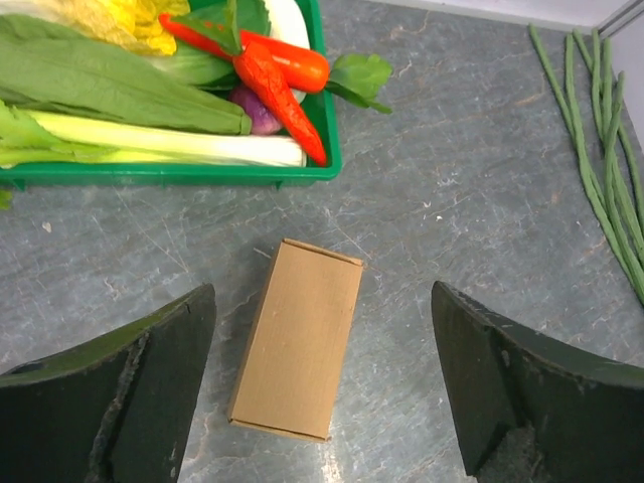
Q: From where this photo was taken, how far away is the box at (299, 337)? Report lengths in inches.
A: about 15.0 inches
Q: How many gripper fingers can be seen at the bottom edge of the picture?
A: Two
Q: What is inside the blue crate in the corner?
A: The crate is green; it holds vegetables.
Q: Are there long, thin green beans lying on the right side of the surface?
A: Yes, a bunch of long green beans lies on the right.
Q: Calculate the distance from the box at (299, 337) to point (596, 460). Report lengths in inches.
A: about 13.1 inches
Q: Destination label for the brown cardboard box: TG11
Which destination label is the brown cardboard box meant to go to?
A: The brown cardboard box should go to TG11.
